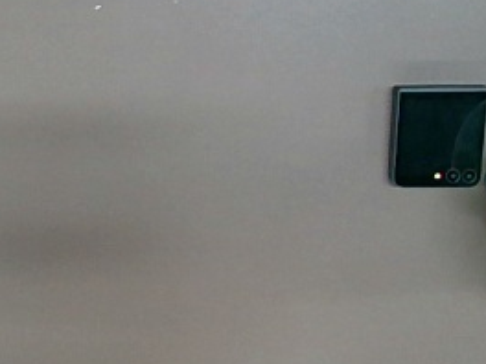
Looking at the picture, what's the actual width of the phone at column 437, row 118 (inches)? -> 2.9
